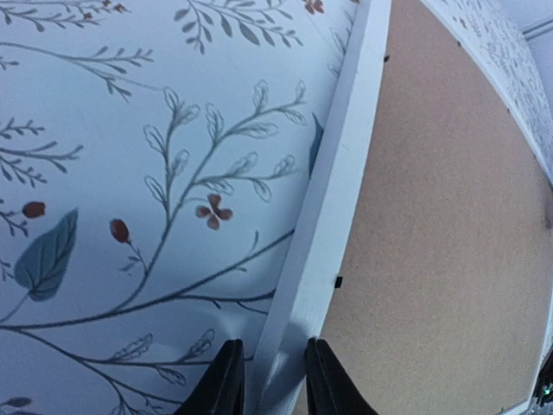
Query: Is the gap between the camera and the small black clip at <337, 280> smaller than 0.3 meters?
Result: yes
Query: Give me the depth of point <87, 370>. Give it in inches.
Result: about 2.9 inches
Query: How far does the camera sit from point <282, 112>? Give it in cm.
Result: about 11.7 centimeters
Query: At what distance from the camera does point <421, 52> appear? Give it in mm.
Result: about 173 millimeters
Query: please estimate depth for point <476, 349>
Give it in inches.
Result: about 6.8 inches
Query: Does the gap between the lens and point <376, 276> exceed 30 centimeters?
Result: no
